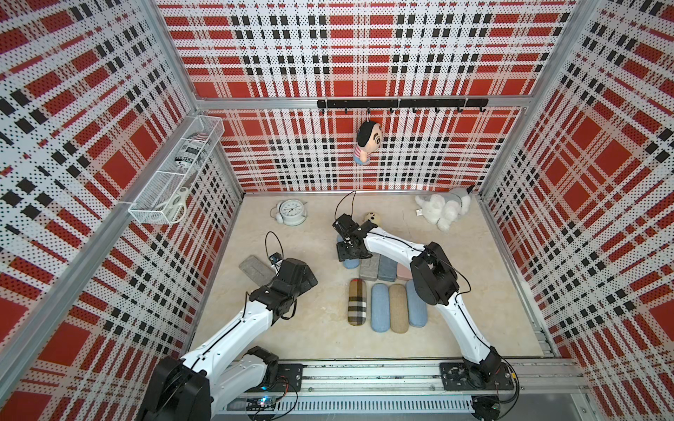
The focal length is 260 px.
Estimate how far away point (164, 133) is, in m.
0.780
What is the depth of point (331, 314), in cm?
87.4
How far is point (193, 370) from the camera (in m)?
0.419
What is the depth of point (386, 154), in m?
1.138
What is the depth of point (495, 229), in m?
1.151
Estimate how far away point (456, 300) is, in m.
0.622
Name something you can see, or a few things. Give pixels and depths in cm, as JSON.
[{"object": "grey marble teal-lined case", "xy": [258, 270], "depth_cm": 94.6}, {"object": "white plush toy", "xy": [442, 209], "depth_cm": 105.7}, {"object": "white scissors", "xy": [176, 206], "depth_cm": 68.2}, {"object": "cartoon boy doll", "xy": [369, 132], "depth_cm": 92.1}, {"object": "white alarm clock", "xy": [287, 212], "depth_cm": 111.0}]
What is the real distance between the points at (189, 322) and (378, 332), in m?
0.653
